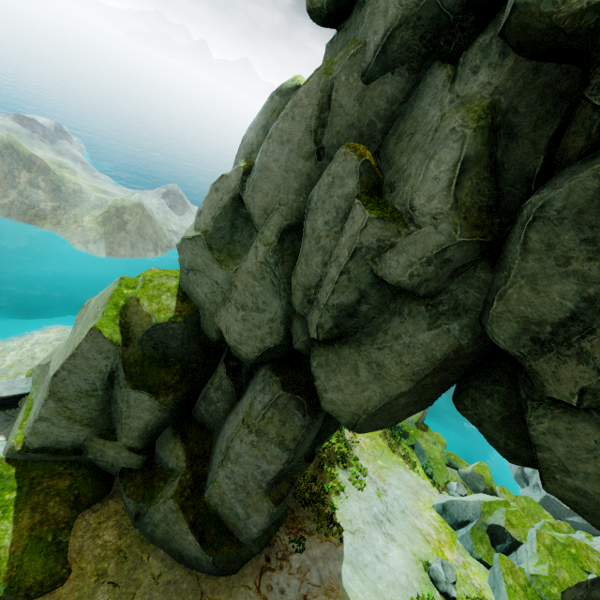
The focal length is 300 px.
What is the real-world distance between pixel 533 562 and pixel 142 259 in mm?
43577

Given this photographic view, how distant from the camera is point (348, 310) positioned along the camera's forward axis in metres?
5.44

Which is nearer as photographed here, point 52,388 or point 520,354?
point 520,354

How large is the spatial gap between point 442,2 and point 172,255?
4402cm

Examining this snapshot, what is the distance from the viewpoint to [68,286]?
1298 inches

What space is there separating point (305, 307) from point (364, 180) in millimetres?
2771

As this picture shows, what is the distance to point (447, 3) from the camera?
4.15 m

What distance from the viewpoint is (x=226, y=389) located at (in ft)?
32.1

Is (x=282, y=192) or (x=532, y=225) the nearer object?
(x=532, y=225)

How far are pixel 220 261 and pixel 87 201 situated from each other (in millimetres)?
41421

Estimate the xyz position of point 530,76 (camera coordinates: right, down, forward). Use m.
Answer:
(2.70, -2.62, 3.52)

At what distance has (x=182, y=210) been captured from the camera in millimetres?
49062

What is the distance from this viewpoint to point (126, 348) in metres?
8.98

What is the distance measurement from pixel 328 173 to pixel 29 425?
1185 centimetres

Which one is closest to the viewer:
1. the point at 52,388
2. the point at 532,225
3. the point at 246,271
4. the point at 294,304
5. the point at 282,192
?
the point at 532,225

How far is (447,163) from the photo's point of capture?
4004 millimetres

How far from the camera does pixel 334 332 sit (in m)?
5.83

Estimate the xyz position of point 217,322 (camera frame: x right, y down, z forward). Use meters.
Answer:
(-2.37, 0.63, 8.58)

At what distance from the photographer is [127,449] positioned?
396 inches

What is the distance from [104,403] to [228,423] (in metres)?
4.19

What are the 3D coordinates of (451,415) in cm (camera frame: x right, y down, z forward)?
(2285, 1748, 4528)

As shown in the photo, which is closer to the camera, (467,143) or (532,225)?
(532,225)

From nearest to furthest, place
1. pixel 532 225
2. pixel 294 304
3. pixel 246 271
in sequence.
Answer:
pixel 532 225 → pixel 294 304 → pixel 246 271
